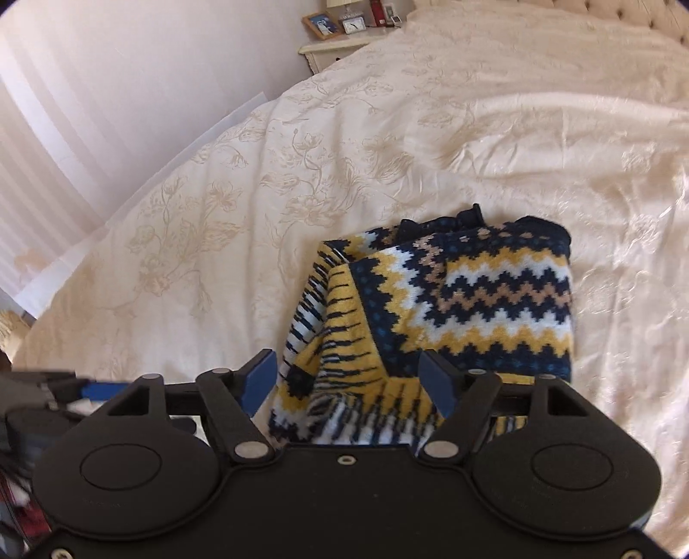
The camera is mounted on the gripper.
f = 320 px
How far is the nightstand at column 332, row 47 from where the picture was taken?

About 49.4 inches

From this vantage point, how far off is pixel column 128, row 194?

About 39.1 inches

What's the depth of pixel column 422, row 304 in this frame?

About 9.5 inches

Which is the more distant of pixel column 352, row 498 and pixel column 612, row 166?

Pixel column 612, row 166

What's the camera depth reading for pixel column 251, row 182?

About 17.5 inches

